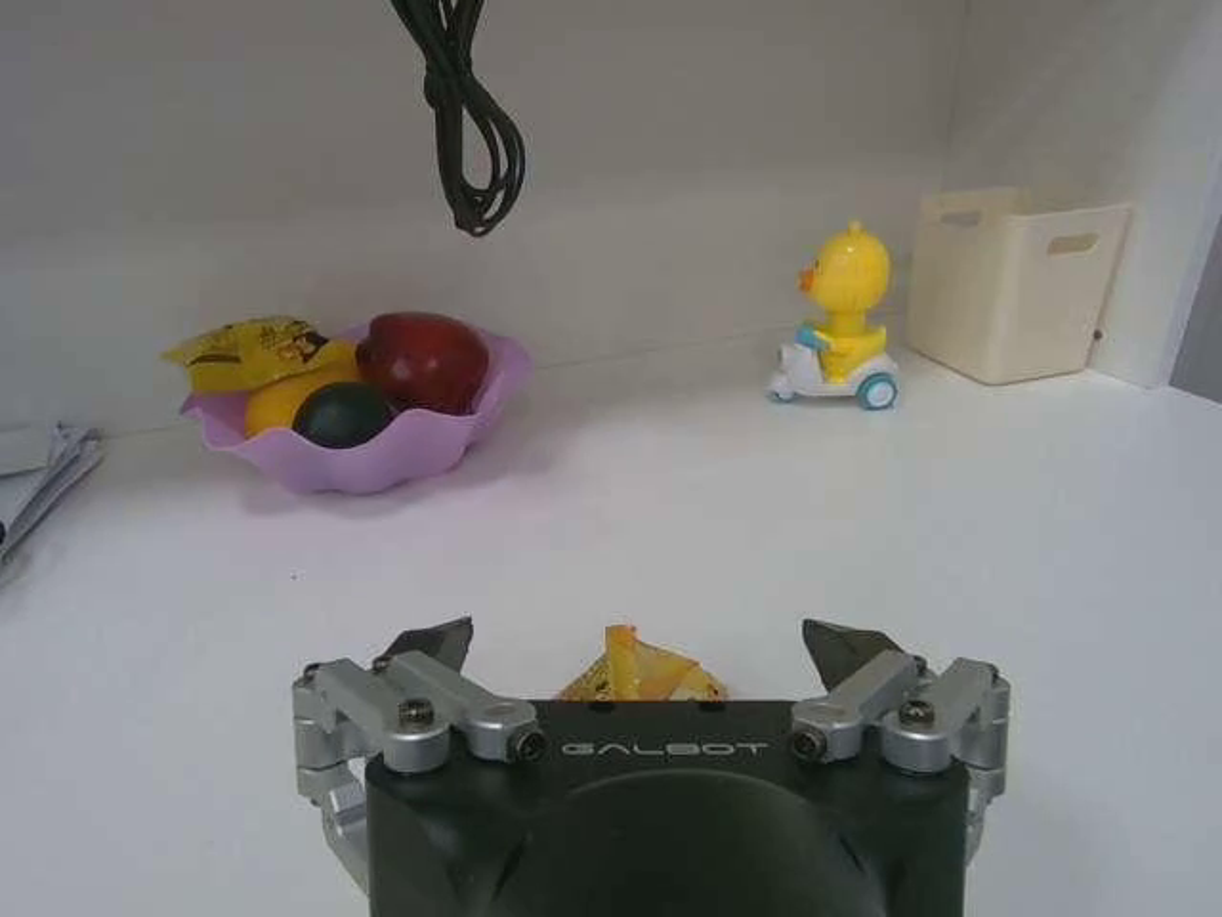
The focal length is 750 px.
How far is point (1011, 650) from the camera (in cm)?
31.0
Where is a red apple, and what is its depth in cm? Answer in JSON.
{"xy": [426, 362], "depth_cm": 48.5}
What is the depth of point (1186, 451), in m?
0.447
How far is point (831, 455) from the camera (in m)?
0.469
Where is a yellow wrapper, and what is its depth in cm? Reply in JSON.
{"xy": [243, 354], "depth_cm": 46.7}
